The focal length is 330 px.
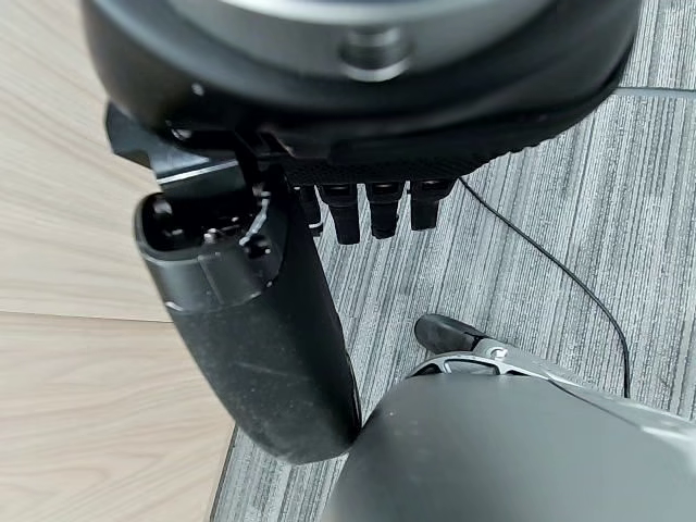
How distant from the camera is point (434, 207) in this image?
123 millimetres

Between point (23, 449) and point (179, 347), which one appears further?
point (179, 347)

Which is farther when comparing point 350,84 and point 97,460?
point 97,460

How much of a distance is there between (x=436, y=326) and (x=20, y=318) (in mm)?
536

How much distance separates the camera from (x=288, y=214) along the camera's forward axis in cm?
6.2

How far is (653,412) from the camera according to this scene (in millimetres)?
100

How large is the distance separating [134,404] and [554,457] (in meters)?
0.54

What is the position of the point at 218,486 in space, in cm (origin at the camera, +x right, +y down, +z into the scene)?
(-26.3, 44.4, 67.9)

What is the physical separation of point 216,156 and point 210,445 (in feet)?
2.35

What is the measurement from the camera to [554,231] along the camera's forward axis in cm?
56.7

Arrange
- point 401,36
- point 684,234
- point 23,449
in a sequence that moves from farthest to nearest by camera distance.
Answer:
point 684,234
point 23,449
point 401,36

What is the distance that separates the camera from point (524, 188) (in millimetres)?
592

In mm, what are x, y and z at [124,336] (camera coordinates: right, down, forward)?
(-288, 86, 431)

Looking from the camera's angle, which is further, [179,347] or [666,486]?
[179,347]

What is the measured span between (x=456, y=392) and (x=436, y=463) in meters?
0.04

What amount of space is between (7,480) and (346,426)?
46.1 centimetres

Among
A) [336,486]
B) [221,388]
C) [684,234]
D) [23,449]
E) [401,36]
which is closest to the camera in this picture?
[401,36]

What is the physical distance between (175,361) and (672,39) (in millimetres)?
1007

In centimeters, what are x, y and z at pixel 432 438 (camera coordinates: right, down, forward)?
(2.6, 5.1, 10.1)

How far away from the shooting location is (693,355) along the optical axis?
18.91 inches

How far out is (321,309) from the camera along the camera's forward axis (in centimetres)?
7.5

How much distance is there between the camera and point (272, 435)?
8.6cm

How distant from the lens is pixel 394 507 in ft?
0.27
